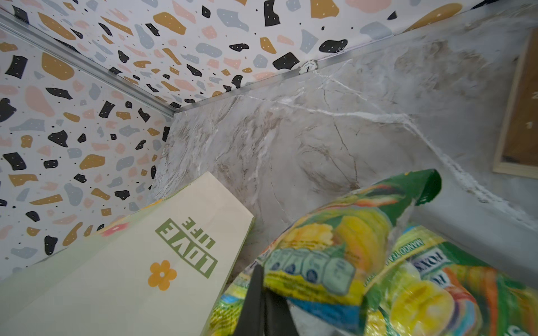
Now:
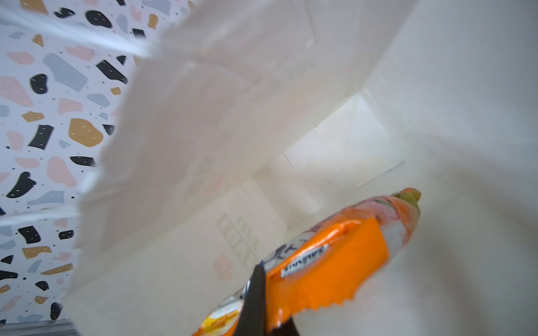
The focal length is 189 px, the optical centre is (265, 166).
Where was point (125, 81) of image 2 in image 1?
[4, 204]
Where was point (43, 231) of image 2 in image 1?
out of view
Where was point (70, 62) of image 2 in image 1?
out of view
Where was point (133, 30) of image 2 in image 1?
[3, 156]
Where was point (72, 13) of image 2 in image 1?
out of view
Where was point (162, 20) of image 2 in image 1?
[37, 137]
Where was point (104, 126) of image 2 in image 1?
out of view
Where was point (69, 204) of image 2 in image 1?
out of view
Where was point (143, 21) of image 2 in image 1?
[14, 145]
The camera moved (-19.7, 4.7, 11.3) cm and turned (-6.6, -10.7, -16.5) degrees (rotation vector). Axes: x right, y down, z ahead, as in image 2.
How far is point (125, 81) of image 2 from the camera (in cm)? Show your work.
Match in image 1: (4, 204)
Lens distortion: small, but non-square pixels can throw off triangulation
Depth by eye ~ 45.7 cm
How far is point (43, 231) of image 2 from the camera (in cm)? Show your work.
Match in image 1: out of view, so can't triangulate
Depth by eye ~ 44.4 cm
